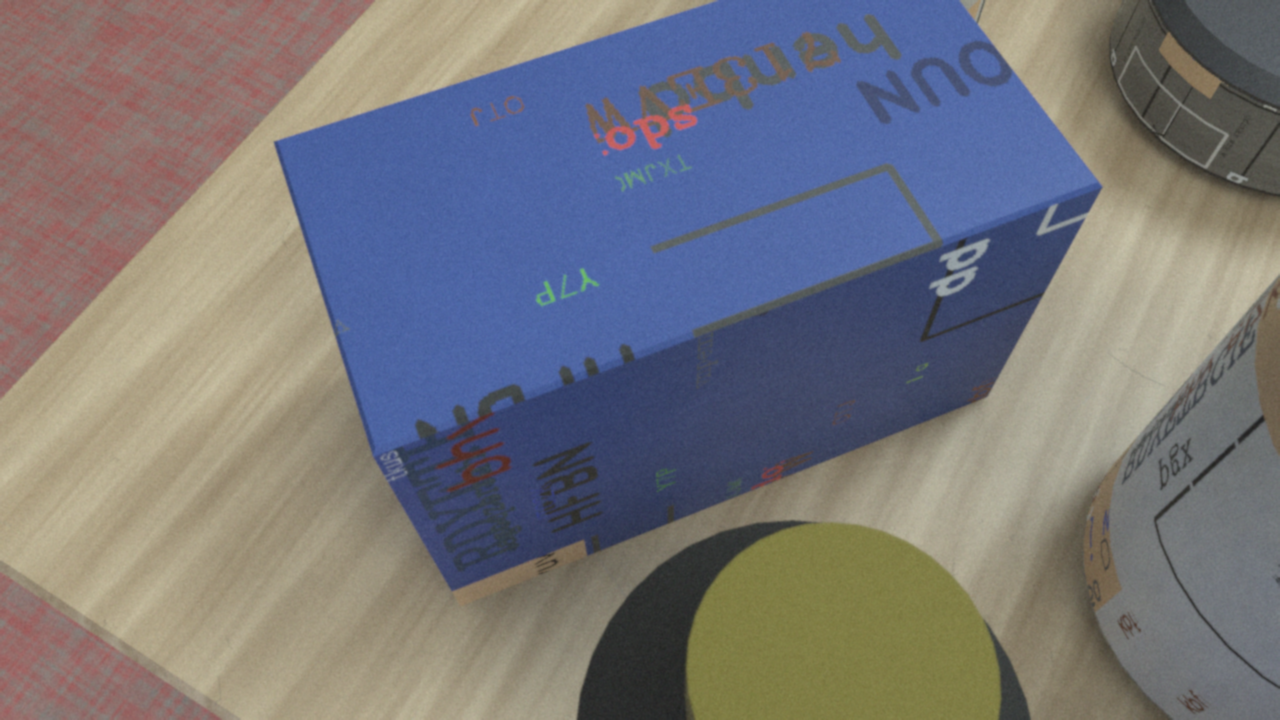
In the real scene, the box at 678,265 and pixel 933,173 are separated by 46 millimeters, point to point.
Between pixel 708,575 and the box at 678,265, the one closer to the camera is pixel 708,575.
In this image, the depth of pixel 938,394 is roughly 235 millimeters.
The estimated depth of pixel 303,542 from the camera is 238 millimeters.
Pixel 933,173 sits 184 millimeters from the camera.
Pixel 915,706 appears at a camera distance of 105 millimeters.
The camera depth at pixel 937,282 is 188 millimeters.
